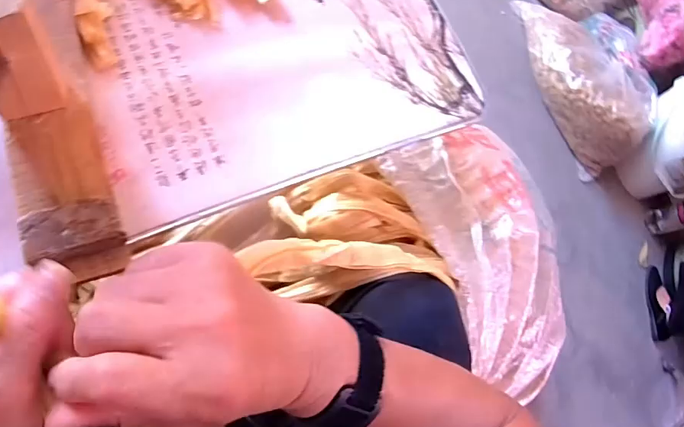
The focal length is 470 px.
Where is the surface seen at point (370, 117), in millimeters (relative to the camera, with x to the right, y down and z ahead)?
(23, -72, 351)

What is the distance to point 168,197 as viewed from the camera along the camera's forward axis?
280 millimetres

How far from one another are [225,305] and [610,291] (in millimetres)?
1310

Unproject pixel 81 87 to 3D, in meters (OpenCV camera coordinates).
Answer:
(-0.156, -0.080, 0.248)

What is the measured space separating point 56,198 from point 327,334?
0.561ft

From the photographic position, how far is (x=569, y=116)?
3.849ft

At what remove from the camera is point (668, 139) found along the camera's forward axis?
1.12 meters

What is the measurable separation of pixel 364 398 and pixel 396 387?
2.8 cm

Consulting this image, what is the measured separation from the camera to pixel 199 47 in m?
0.31

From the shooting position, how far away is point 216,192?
29.3 centimetres

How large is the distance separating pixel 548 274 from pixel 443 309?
0.34 m

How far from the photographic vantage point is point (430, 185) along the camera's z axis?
1.568ft

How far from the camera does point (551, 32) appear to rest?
120.6 cm

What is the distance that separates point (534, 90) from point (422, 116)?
1.02 metres

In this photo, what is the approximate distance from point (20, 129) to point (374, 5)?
0.987 ft

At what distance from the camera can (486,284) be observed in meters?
0.45

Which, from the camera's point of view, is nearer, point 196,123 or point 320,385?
point 320,385

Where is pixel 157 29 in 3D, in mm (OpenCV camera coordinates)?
(-127, -135, 300)

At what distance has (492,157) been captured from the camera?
0.53m
